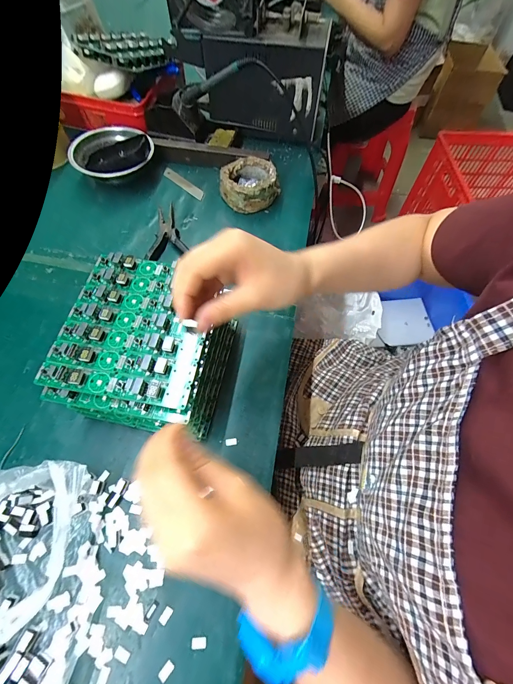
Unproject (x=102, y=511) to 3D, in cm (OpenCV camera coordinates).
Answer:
(-14.7, 16.2, 28.2)

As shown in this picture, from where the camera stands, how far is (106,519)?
28.0 centimetres

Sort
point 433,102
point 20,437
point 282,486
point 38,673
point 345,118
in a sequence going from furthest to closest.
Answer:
1. point 433,102
2. point 345,118
3. point 282,486
4. point 20,437
5. point 38,673

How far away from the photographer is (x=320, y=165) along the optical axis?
58.7 cm

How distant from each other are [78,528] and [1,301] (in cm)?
29.9

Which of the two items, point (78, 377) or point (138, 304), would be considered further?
point (138, 304)

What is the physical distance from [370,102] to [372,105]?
0.54 inches

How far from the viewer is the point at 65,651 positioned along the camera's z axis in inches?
9.36

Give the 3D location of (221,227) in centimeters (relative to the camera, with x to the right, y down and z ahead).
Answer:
(-5.3, -17.4, 44.6)

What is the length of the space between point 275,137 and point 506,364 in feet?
1.690

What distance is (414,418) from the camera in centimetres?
24.0

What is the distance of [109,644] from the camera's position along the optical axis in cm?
24.1

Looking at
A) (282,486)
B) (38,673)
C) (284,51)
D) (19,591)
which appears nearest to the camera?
(38,673)

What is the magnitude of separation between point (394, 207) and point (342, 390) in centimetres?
150.5

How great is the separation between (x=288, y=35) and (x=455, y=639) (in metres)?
0.650

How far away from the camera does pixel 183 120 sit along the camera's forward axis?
47.3 cm

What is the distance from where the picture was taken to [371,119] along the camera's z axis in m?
1.073

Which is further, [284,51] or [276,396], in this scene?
[284,51]

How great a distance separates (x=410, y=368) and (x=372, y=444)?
8.0cm

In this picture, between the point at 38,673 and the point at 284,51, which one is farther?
the point at 284,51

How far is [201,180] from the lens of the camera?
494 millimetres

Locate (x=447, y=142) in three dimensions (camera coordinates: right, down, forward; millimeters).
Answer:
(721, -753, 1111)

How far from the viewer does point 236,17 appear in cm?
39.5
